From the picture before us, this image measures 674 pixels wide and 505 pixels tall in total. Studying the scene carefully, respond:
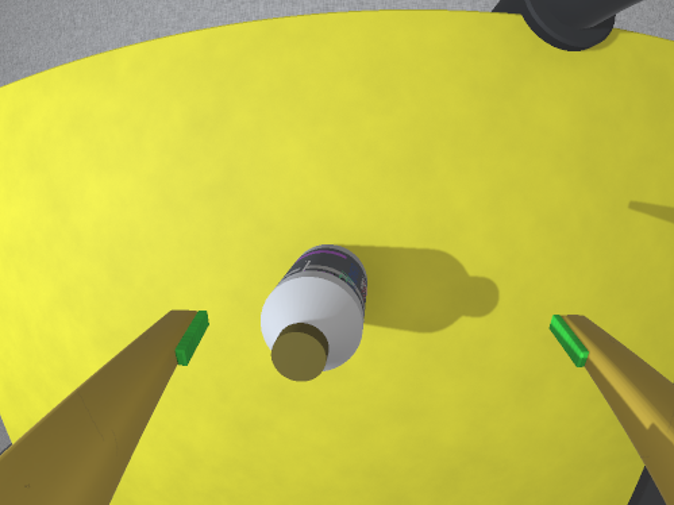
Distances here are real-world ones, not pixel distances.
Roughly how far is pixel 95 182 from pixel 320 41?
250mm

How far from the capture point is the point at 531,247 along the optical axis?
1.086 feet

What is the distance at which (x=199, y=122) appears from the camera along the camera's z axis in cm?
33.5

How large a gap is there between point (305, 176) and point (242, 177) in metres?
0.054

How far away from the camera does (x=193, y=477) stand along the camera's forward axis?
42.5cm

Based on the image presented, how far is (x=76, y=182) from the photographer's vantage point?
0.359 m

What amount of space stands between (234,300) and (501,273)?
237 mm

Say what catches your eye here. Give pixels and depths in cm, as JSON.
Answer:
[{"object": "bottle", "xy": [316, 312], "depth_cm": 23.5}]

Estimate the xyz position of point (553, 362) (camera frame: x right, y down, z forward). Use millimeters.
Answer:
(205, 104, 352)

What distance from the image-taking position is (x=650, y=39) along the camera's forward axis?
275 millimetres

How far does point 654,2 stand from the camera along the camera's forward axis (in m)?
0.945

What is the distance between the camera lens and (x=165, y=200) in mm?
353

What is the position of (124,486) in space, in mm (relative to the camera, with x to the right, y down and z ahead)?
(-283, 313, 447)

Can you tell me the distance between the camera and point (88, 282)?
38.1 cm

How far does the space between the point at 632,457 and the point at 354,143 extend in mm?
474
